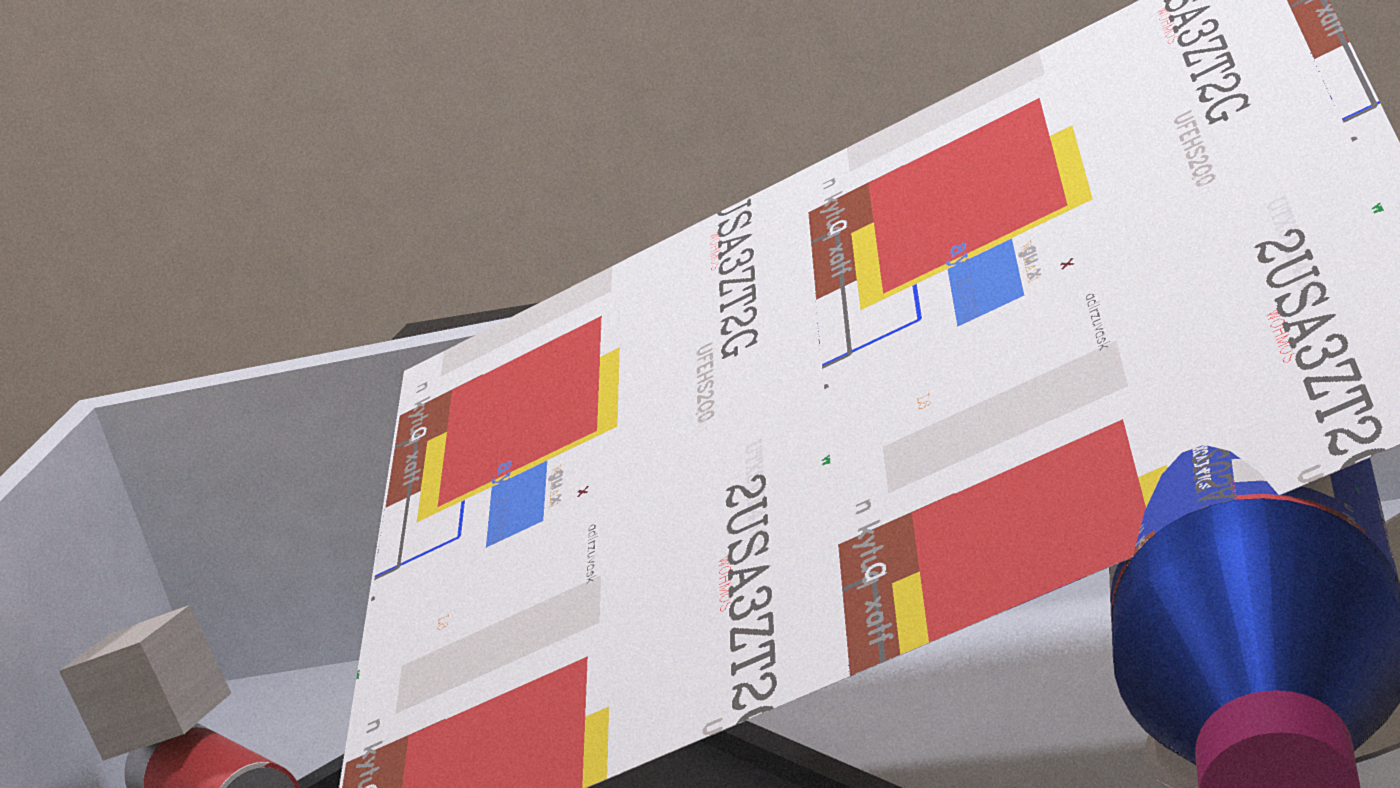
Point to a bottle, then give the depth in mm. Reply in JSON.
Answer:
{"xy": [1259, 622], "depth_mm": 439}

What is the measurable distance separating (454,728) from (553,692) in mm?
30

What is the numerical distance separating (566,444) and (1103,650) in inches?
7.60

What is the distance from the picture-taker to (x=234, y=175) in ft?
11.107

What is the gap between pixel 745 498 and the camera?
55.9cm

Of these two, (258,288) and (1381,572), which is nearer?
(1381,572)

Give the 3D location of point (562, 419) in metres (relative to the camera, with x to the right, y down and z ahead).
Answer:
(-0.039, 0.007, 0.631)

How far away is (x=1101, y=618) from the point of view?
0.718 meters

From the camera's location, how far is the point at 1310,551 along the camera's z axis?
446 millimetres

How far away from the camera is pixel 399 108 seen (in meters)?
3.267

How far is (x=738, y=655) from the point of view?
0.517 meters

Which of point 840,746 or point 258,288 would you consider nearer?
point 840,746

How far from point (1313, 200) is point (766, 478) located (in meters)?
0.148

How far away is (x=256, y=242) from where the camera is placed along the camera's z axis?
3.425 meters

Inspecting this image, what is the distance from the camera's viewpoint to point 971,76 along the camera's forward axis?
302.5 centimetres

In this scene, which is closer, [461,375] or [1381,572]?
[1381,572]

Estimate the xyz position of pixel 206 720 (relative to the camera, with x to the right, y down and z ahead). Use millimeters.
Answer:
(-181, 120, 818)

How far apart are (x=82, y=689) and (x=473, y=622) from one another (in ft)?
0.630
